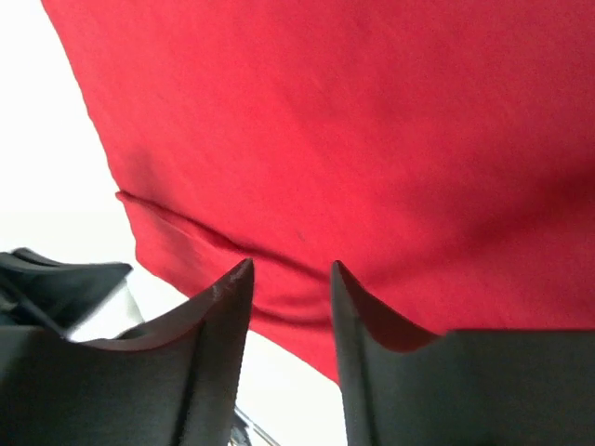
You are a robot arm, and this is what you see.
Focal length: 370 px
| farther from lens, the spot at (576, 186) or the spot at (564, 345) | spot at (576, 186) |
| the spot at (197, 308) distance from the spot at (101, 213) (centimetres) | 62.2 |
| the spot at (197, 308) z-depth (centimetres) | 9.4 |
| the spot at (259, 263) z distance from camera (centimetres) | 29.6 |
| the spot at (259, 263) → the spot at (472, 171) length (centimetres) | 18.8 |
| distance camera to the spot at (101, 213) (centimetres) | 62.4 |
| spatial distance the spot at (528, 107) to the spot at (564, 345) (centimetres) | 12.0 |
| farthest of the spot at (472, 171) and the spot at (528, 107) | spot at (472, 171) |
